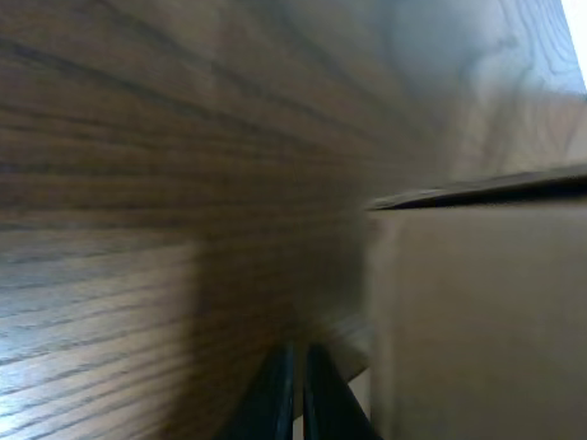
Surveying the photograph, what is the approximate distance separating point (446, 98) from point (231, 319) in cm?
17.5

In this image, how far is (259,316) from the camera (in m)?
0.159

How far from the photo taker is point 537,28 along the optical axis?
0.341 meters

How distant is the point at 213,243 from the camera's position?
0.417ft

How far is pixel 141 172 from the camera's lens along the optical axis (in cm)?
10.1

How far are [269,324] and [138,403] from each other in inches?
2.27

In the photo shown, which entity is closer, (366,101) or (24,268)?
(24,268)

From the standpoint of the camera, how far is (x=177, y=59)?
9.9cm

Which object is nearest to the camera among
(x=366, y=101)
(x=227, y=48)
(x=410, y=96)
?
(x=227, y=48)

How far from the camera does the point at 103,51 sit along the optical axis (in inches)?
3.35

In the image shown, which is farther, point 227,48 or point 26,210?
point 227,48

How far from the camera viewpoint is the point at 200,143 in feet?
0.367

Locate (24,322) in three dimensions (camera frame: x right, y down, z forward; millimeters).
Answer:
(-59, 22, 90)

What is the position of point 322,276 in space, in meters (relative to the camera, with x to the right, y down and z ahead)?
(0.013, 0.026, 0.188)

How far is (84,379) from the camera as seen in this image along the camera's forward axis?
0.351 ft

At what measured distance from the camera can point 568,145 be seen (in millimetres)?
771

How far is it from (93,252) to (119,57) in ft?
0.147

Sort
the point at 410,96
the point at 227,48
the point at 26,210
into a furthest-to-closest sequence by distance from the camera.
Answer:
the point at 410,96, the point at 227,48, the point at 26,210

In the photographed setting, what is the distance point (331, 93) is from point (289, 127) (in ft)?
0.080

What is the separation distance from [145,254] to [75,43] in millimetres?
53

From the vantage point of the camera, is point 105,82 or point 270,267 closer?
point 105,82

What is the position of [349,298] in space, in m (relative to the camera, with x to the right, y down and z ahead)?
(0.029, 0.041, 0.218)
